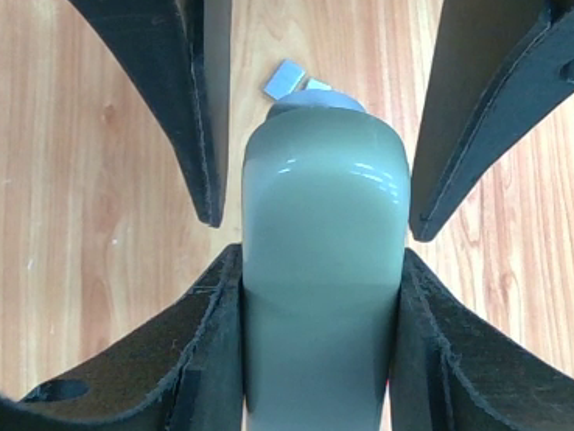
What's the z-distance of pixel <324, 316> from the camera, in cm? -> 11.9 cm
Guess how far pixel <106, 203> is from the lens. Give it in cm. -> 33.6 cm
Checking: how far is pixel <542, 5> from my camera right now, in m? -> 0.103 m
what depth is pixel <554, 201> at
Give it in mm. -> 358 mm
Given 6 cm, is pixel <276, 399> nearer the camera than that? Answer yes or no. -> No
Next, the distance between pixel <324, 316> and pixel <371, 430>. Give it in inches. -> 1.2 in
